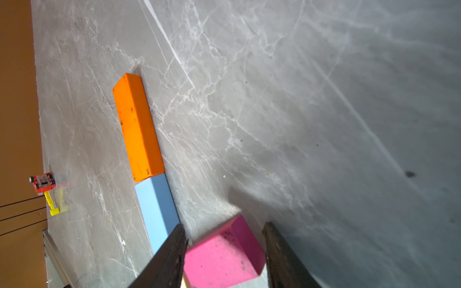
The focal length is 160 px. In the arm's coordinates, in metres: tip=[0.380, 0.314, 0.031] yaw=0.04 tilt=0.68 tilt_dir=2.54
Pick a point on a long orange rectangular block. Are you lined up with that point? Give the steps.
Long orange rectangular block: at (143, 149)
Where the gripper would land if it went straight down: (228, 231)
Error right in the image ≈ -0.085 m
Error up in the image ≈ 0.039 m
Image right, in the arm's axes = (cos(yaw), sin(yaw)) = (cos(0.04), sin(0.04)) = (0.999, 0.040)
Image up, in the arm's axes = (-sin(yaw), cos(yaw)) = (-0.040, 0.999)
Move = error right * image right + error up * image up = -0.085 * (0.999, 0.040) + 0.039 * (-0.040, 0.999) = (-0.086, 0.036) m
New position = tip + move = (0.380, 0.314) + (-0.086, 0.036) = (0.294, 0.350) m
Length of the move = sqrt((-0.086)^2 + 0.036^2) = 0.093 m
Lined up (within 0.02 m)? 0.093 >= 0.02, so no
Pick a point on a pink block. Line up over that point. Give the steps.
Pink block: at (224, 260)
Where the gripper would land if it went straight down: (228, 231)
Error right in the image ≈ -0.002 m
Error up in the image ≈ -0.018 m
Image right, in the arm's axes = (cos(yaw), sin(yaw)) = (cos(0.04), sin(0.04)) = (0.999, 0.040)
Image up, in the arm's axes = (-sin(yaw), cos(yaw)) = (-0.040, 0.999)
Move = error right * image right + error up * image up = -0.002 * (0.999, 0.040) + (-0.018) * (-0.040, 0.999) = (-0.001, -0.018) m
New position = tip + move = (0.380, 0.314) + (-0.001, -0.018) = (0.379, 0.296) m
Length of the move = sqrt((-0.001)^2 + (-0.018)^2) = 0.018 m
Already lined up (within 0.02 m)? 0.018 < 0.02, so yes
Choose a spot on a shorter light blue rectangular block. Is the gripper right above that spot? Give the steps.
Shorter light blue rectangular block: at (159, 212)
Where the gripper would land if it went straight down: (228, 231)
Error right in the image ≈ -0.066 m
Error up in the image ≈ -0.007 m (measured in the arm's xy plane; from this camera angle, the point appears above the landing spot)
Image right, in the arm's axes = (cos(yaw), sin(yaw)) = (cos(0.04), sin(0.04)) = (0.999, 0.040)
Image up, in the arm's axes = (-sin(yaw), cos(yaw)) = (-0.040, 0.999)
Move = error right * image right + error up * image up = -0.066 * (0.999, 0.040) + (-0.007) * (-0.040, 0.999) = (-0.066, -0.010) m
New position = tip + move = (0.380, 0.314) + (-0.066, -0.010) = (0.314, 0.304) m
Length of the move = sqrt((-0.066)^2 + (-0.010)^2) = 0.067 m
Lined up (within 0.02 m)? 0.067 >= 0.02, so no
